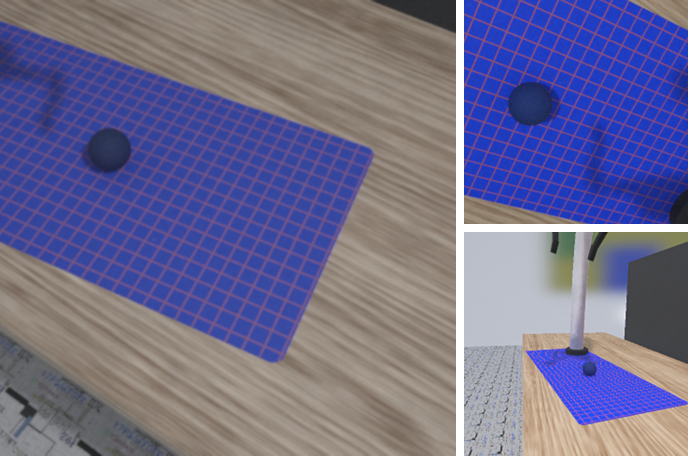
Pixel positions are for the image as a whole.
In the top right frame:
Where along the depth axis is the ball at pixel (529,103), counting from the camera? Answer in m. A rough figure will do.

0.38 m

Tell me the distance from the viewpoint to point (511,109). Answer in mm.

390 mm

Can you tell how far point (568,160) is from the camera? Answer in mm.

464 mm

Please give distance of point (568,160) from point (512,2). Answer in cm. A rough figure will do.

18 cm

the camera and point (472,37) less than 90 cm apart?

Yes

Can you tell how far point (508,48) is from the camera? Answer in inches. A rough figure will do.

16 in

